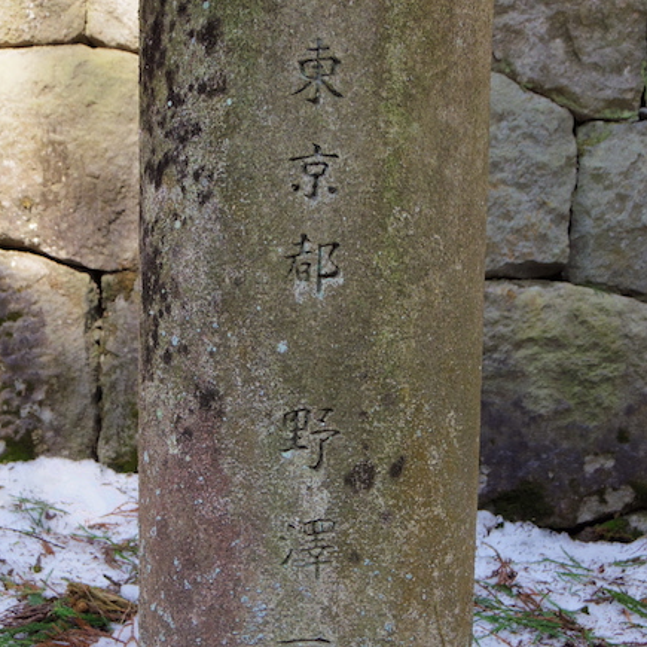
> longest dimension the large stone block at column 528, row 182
I'd guess 0.38 metres.
